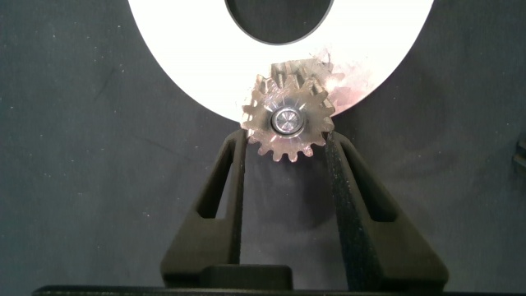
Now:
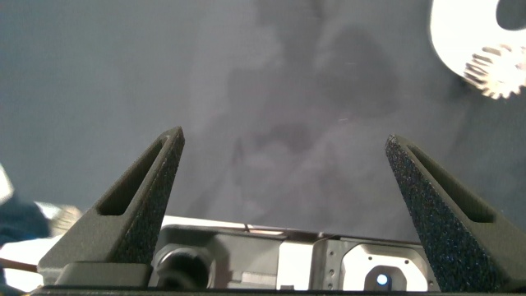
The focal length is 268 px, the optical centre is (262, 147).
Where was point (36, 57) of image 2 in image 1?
out of view
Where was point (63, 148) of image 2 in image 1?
out of view
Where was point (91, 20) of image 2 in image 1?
out of view
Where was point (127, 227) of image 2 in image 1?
on the gripper
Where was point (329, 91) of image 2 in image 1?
[104, 190]
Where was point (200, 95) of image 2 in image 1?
out of view
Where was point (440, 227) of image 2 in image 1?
on the gripper
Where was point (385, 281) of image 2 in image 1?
out of view
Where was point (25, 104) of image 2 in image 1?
out of view
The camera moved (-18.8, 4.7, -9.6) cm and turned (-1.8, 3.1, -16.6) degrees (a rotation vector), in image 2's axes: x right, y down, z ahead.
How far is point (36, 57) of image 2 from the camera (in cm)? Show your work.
Same point in image 1: out of view, so can't triangulate
Depth ≈ 28.4 cm
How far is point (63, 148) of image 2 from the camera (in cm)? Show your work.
Same point in image 1: out of view, so can't triangulate
Depth ≈ 34.2 cm
